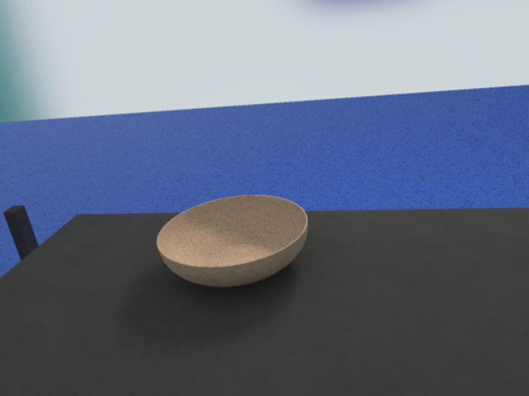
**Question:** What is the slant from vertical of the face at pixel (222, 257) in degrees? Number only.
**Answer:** 90

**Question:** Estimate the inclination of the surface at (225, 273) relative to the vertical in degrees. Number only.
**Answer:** 8

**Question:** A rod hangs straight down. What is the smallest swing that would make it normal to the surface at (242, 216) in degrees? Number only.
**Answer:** 52

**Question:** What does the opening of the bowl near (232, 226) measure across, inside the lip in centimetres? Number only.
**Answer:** 22.8

